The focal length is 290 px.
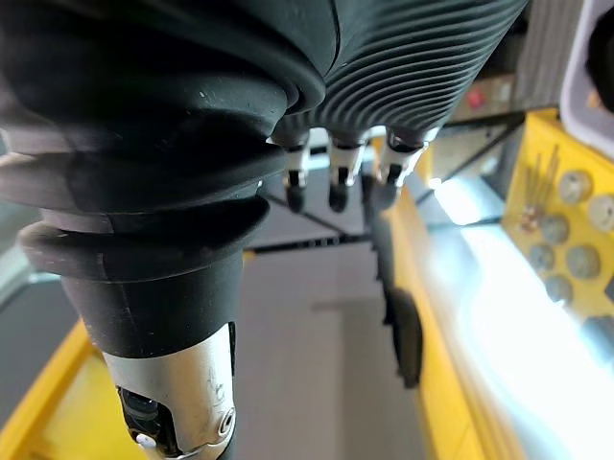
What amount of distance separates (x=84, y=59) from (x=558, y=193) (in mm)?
1037

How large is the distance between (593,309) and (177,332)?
992mm

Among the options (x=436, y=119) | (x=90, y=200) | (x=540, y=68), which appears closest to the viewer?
(x=90, y=200)

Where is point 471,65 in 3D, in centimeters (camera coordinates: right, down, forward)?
(5.0, -5.2, 8.4)

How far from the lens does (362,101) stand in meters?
0.094

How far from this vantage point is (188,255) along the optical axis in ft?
0.180

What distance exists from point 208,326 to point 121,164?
0.142 feet

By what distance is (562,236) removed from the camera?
0.780 meters

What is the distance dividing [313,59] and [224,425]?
10.3cm

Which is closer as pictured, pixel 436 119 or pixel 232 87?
pixel 232 87

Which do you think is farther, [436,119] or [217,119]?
[436,119]

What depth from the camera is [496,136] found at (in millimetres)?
991

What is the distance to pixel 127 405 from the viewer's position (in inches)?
3.06

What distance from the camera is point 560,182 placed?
76.1 cm

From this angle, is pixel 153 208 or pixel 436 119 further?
pixel 436 119

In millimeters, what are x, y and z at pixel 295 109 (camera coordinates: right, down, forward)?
(-1, -35, 74)

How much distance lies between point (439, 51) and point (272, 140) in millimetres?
71

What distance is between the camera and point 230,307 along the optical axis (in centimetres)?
7.7

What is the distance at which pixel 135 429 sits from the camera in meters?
0.080

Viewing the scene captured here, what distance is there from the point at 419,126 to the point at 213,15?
0.318 ft

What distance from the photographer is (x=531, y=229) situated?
35.65 inches

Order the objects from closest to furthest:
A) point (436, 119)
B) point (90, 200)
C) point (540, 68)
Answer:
point (90, 200) < point (436, 119) < point (540, 68)

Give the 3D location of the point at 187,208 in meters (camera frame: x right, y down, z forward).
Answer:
(-0.022, -0.007, 0.056)
